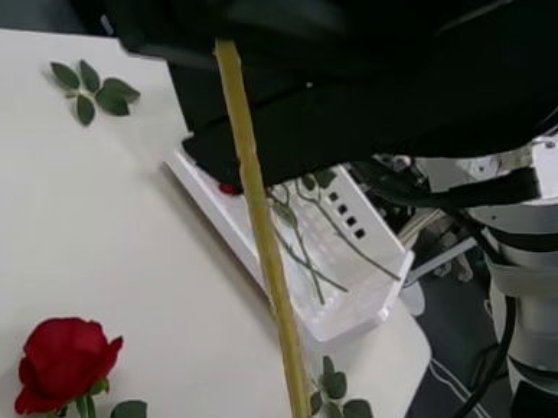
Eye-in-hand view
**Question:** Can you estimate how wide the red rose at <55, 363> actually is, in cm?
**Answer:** I'd estimate 7.8 cm.

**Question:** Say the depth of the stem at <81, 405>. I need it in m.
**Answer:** Approximately 0.461 m.

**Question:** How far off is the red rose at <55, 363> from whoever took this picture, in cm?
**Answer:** Close to 43.4 cm.

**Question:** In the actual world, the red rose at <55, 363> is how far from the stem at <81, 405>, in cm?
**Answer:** 5.0 cm or so.

